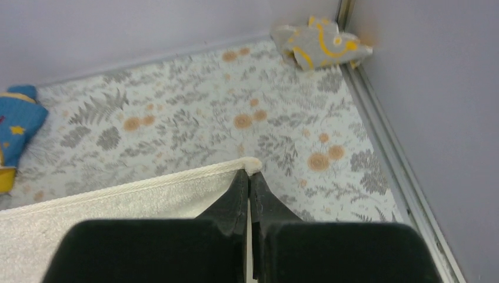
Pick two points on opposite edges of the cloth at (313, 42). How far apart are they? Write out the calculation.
True span: about 19.5 cm
Edges: (276, 45), (359, 40)
Span in the image = sqrt((359 - 276)^2 + (45 - 40)^2) = 83 px
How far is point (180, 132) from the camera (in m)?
0.567
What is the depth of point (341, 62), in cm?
56.9
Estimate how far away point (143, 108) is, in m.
0.611
